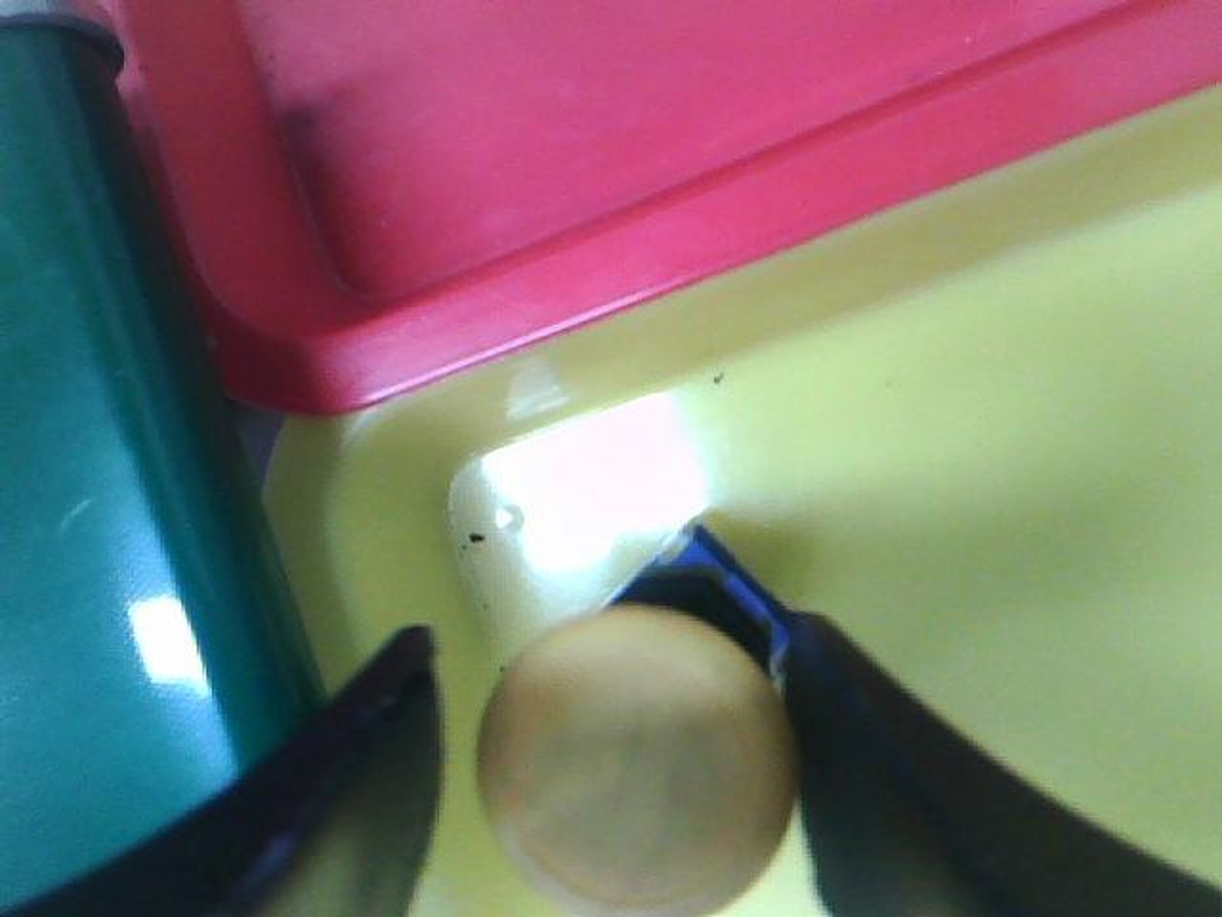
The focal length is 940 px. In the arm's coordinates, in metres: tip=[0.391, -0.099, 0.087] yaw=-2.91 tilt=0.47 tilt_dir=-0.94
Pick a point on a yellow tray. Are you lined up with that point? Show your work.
Yellow tray: pixel (944, 415)
Going straight down, the gripper lands at: (629, 694)
Error right in the image: about 0.048 m
Error up in the image: about 0.038 m
Image right, in the arm's axes = (cos(yaw), sin(yaw)) = (cos(-2.91), sin(-2.91)) = (-0.973, -0.230)
Image up, in the arm's axes = (-sin(yaw), cos(yaw)) = (0.230, -0.973)
Move = error right * image right + error up * image up = 0.048 * (-0.973, -0.230) + 0.038 * (0.230, -0.973) = (-0.038, -0.048) m
New position = tip + move = (0.391, -0.099) + (-0.038, -0.048) = (0.353, -0.147) m
Distance to move = sqrt((-0.038)^2 + (-0.048)^2) = 0.061 m
Lined up (within 0.02 m)? 0.061 >= 0.02, so no
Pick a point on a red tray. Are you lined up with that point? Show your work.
Red tray: pixel (413, 190)
Going straight down, the gripper lands at: (629, 694)
Error right in the image: about -0.055 m
Error up in the image: about 0.089 m
Image right, in the arm's axes = (cos(yaw), sin(yaw)) = (cos(-2.91), sin(-2.91)) = (-0.973, -0.230)
Image up, in the arm's axes = (-sin(yaw), cos(yaw)) = (0.230, -0.973)
Move = error right * image right + error up * image up = -0.055 * (-0.973, -0.230) + 0.089 * (0.230, -0.973) = (0.074, -0.074) m
New position = tip + move = (0.391, -0.099) + (0.074, -0.074) = (0.465, -0.173) m
Distance to move = sqrt(0.074^2 + (-0.074)^2) = 0.105 m
Lined up (within 0.02 m)? 0.105 >= 0.02, so no
